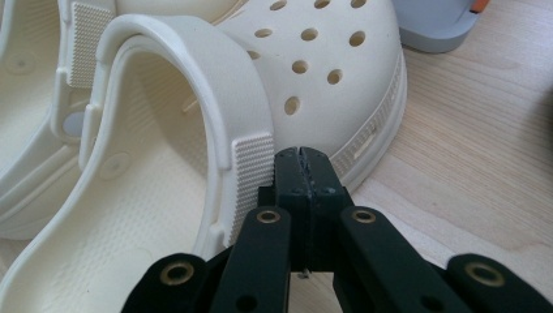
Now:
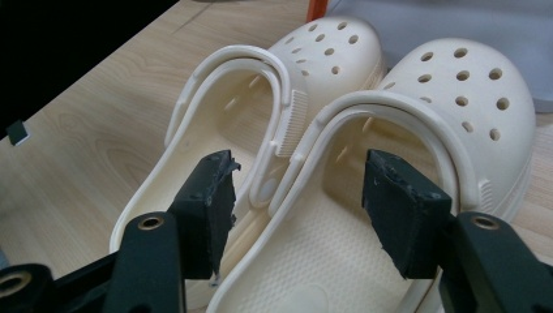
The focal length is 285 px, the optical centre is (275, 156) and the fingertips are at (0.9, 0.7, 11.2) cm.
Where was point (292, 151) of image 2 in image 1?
[91, 85]
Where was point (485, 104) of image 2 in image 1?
[336, 39]
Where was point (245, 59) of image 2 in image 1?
out of view
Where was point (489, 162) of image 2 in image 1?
[313, 111]
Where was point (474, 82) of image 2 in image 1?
[331, 11]
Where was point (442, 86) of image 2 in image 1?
[293, 15]
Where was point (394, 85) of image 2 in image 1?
[242, 13]
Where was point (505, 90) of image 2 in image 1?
[364, 21]
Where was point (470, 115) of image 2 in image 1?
[311, 52]
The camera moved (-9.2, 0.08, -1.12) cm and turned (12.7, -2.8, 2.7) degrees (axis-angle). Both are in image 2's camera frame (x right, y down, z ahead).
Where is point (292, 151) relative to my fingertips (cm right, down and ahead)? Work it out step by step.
Match in image 1: (91, 85)
Lens distortion: small
Corrected for the turn = (91, 85) rotated by (-12.7, 2.8, -2.7) degrees = (113, 159)
Shift in x = 113 - 292 = -179 px
Pixels from centre = 113 - 275 = -162 px
Depth = (focal length * move right - pixels from centre * move ahead) / shift = (285 * (-9.2) - (-162) * (-1.12)) / (-179) = (-2622 - 181.44) / (-179) = -2803.44 / (-179) = 15.7 cm
Right of the camera = (x - centre x) * depth / focal length = (292 - 275) * 15.7 / 285 = 0.9 cm
Down from the camera = (y - centre y) * depth / focal length = (151 - 156) * 15.7 / 285 = -0.3 cm
Offset = (right, down, depth) - fingertips = (0.9, -0.3, 15.7) - (0.9, 0.7, 11.2) = (0.0, -1.0, 4.5) cm
Would the fingertips close on that exact spot? no
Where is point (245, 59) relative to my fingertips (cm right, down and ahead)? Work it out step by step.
Match in image 1: out of view, so can't triangulate
Depth by eye ~ 16.3 cm
Right of the camera = (x - centre x) * depth / focal length = (245 - 275) * 16.3 / 285 = -1.7 cm
Down from the camera = (y - centre y) * depth / focal length = (59 - 156) * 16.3 / 285 = -5.5 cm
Offset = (right, down, depth) - fingertips = (-1.7, -5.5, 16.3) - (0.9, 0.7, 11.2) = (-2.6, -6.2, 5.1) cm
Would the fingertips close on that exact spot? no
